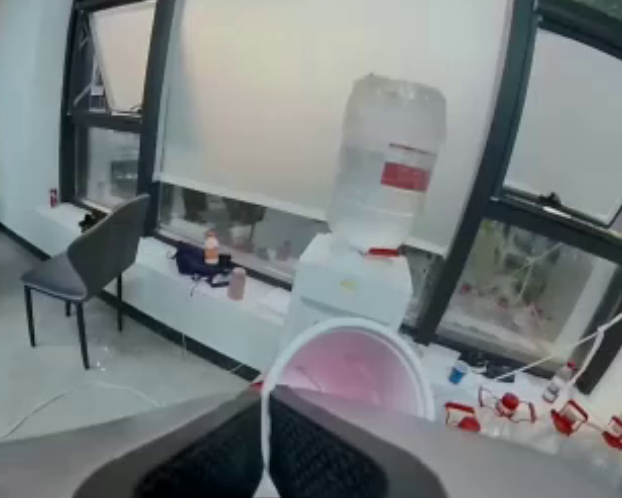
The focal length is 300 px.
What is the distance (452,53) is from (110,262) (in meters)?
1.617

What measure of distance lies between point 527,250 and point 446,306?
465 millimetres

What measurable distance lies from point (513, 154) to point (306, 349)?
55.44 inches

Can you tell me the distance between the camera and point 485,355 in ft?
4.301

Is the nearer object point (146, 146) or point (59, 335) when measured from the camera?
point (59, 335)

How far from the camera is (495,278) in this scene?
1.354 metres

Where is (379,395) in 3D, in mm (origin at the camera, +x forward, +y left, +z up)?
(131, -32, -66)

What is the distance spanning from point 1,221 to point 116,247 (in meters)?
2.041

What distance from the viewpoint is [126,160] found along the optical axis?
1.715 m

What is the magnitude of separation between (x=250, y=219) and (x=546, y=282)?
1.497 metres

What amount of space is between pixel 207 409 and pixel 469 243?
1.285 meters

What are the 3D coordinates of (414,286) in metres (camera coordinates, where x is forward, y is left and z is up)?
(1.460, -0.499, -0.181)

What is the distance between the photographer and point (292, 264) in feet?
5.226

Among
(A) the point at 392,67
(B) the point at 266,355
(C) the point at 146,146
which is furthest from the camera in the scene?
(C) the point at 146,146

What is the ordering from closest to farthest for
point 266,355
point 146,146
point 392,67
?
point 392,67, point 266,355, point 146,146

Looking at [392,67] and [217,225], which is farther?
[217,225]

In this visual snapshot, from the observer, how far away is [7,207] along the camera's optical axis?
175.0 cm

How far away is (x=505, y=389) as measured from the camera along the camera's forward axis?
1.146 metres

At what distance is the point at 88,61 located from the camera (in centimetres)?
154.1

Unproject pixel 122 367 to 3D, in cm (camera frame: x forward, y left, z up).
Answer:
(123.0, 87.0, -57.3)

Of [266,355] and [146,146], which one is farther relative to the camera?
[146,146]

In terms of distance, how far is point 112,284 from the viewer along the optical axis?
148.8 centimetres

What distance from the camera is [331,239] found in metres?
0.942
